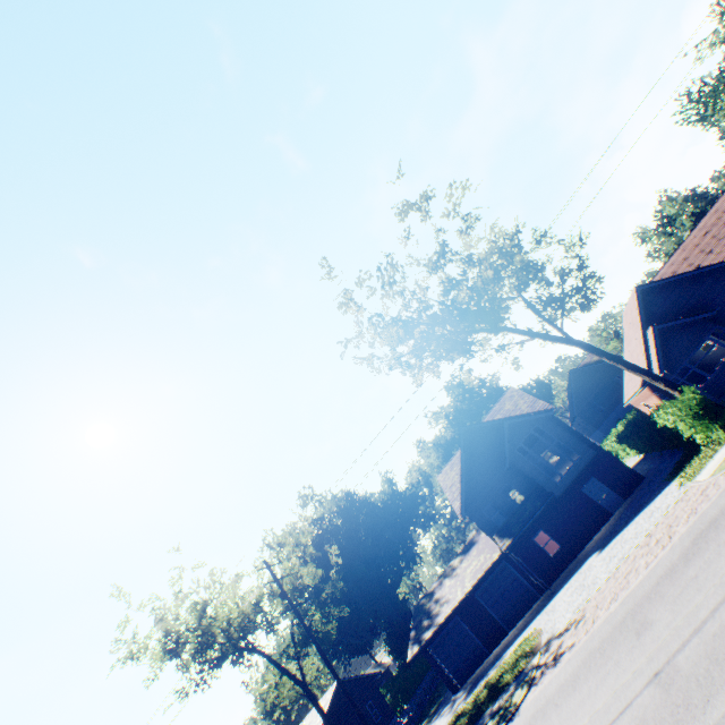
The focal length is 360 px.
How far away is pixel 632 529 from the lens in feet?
59.1

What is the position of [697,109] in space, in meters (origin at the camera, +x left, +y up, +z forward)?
(-22.70, 17.17, 24.58)

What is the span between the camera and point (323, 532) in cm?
5397

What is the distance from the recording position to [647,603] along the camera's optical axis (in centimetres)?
1113

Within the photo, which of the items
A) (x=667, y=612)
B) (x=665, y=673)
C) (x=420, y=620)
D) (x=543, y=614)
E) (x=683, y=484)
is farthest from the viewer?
(x=420, y=620)

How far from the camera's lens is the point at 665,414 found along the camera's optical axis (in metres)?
17.0

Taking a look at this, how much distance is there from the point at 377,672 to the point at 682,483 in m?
37.2

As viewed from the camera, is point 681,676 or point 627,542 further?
point 627,542

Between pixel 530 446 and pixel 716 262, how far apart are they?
20.6 meters

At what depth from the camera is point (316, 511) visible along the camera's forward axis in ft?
184

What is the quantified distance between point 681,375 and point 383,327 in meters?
28.2

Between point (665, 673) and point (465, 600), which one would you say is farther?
point (465, 600)

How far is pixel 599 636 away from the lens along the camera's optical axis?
484 inches

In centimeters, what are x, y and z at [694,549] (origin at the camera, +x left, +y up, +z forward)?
(-1007, -568, 1098)

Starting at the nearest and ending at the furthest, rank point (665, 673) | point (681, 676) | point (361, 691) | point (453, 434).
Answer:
point (681, 676)
point (665, 673)
point (361, 691)
point (453, 434)

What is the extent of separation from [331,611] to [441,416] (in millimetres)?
48592

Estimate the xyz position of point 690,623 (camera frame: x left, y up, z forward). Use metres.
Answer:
(-7.77, -6.19, 8.59)

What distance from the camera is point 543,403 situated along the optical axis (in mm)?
28312

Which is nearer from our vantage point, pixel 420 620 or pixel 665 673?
pixel 665 673

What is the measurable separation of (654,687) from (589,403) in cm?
5218

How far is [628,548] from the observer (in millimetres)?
16469

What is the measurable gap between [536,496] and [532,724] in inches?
626

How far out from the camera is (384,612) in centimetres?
5009
